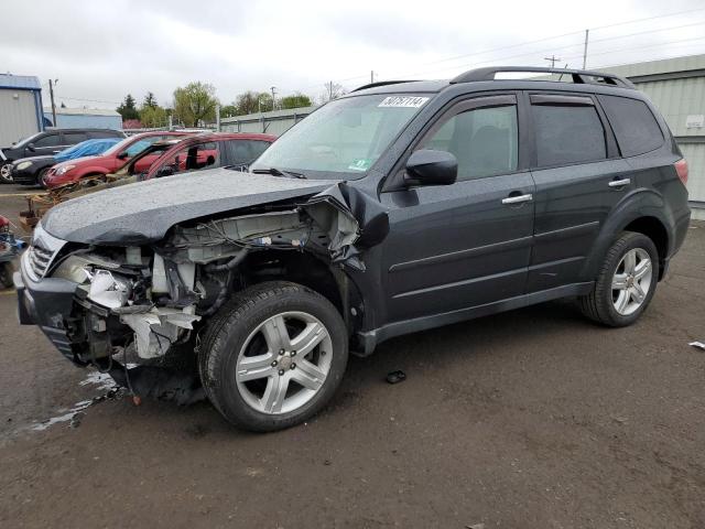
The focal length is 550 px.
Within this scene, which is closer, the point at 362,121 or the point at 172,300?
the point at 172,300

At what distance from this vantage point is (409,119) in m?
3.39

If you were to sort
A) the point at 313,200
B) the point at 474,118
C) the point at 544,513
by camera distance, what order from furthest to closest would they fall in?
the point at 474,118 > the point at 313,200 > the point at 544,513

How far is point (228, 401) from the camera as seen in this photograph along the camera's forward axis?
2.78 m

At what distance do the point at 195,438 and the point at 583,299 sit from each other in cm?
315

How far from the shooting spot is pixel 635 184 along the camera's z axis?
4242 millimetres

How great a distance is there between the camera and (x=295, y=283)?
3070 millimetres

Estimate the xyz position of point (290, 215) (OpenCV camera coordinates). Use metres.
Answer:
(-0.33, -0.26, 2.96)

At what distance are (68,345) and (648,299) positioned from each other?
4354mm

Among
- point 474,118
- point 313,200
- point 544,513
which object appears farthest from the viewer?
point 474,118

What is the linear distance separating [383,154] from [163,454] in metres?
2.03

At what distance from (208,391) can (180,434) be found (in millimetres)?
393

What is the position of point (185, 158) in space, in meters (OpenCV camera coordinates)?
(-2.48, -1.58, 8.21)

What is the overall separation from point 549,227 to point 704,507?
194 centimetres

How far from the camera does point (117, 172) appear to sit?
9.76m

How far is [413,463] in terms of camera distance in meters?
2.73

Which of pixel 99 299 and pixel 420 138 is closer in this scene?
pixel 99 299

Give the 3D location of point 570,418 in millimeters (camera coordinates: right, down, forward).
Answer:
(1243, 878, 3160)

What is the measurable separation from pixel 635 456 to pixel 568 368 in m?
1.06

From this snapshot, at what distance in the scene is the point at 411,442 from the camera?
9.56 ft

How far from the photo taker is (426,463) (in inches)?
108

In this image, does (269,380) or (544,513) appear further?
(269,380)

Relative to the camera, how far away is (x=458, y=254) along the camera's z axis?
3.43m
